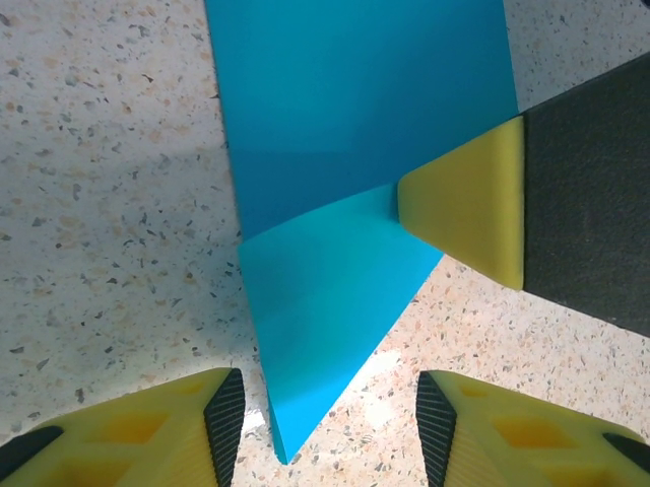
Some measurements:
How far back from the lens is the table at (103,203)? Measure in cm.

12.3

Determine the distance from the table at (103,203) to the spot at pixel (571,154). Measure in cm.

12.6

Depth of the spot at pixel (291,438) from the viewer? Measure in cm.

13.5

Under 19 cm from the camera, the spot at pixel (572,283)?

Yep

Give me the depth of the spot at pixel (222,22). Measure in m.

0.138

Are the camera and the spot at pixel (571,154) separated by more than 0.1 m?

Nope

